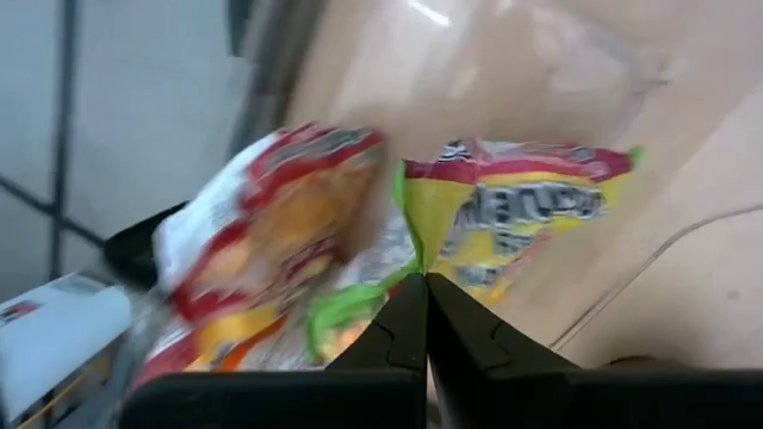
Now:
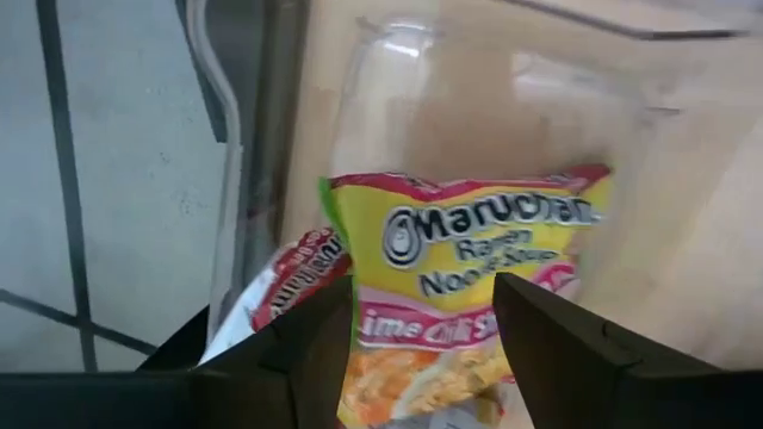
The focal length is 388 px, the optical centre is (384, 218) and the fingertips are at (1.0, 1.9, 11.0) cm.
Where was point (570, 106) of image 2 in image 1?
[577, 64]
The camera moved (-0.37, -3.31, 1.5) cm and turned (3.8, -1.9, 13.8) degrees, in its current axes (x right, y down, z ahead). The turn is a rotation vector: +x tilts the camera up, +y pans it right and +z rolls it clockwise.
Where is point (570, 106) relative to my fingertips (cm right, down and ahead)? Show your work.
Match in image 1: (577, 64)
Lens distortion: small
With the camera's turn undone = (577, 64) rotated by (-3.8, 1.9, -13.8) degrees = (549, 49)
Disparity in y = 49 - 106 = -57 px
Pixels from centre = 49 - 218 = -169 px
Depth = (focal length · move down - pixels from centre · move ahead) / disparity = (388 · (-3.31) - (-169) · 1.5) / (-57) = (-1284.28 - (-253.5)) / (-57) = -1030.78 / (-57) = 18.1 cm
Right of the camera = (x - centre x) · depth / focal length = (570 - 384) · 18.1 / 388 = 8.7 cm
Down from the camera = (y - centre y) · depth / focal length = (106 - 218) · 18.1 / 388 = -5.2 cm
Offset = (right, down, depth) - fingertips = (8.7, -5.2, 18.1) - (1.0, 1.9, 11.0) = (7.7, -7.1, 7.1) cm
Between the fingers? no
